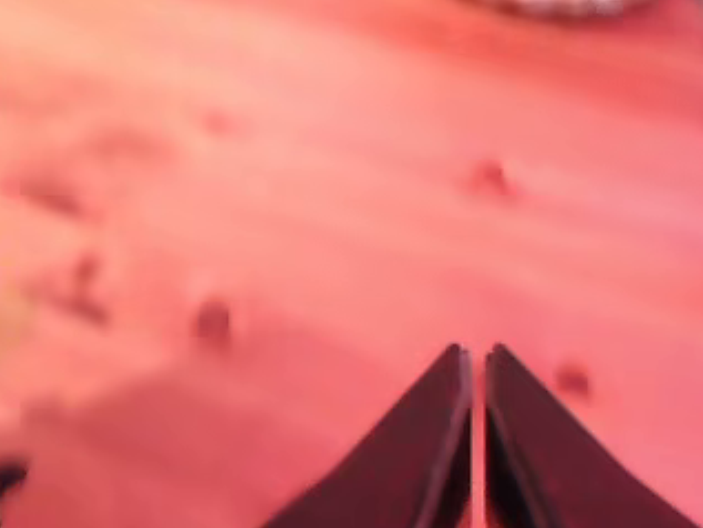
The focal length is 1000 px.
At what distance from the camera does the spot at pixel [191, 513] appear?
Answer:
14.6 in.
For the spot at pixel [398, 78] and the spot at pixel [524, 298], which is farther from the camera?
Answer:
The spot at pixel [398, 78].
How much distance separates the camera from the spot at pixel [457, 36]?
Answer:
22.3 in.
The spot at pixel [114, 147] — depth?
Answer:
20.3 in.
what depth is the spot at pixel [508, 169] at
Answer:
19.0 in.
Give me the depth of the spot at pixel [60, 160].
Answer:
20.2 in.
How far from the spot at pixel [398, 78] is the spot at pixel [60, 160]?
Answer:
7.0 in.
